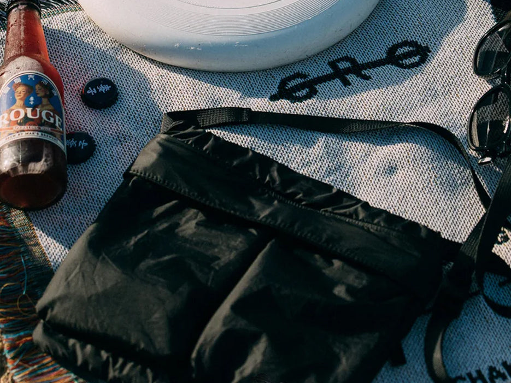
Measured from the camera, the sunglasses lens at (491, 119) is 88.2 cm away.
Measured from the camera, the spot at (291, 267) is 77.8 cm away.
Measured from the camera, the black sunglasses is 89.4 cm away.
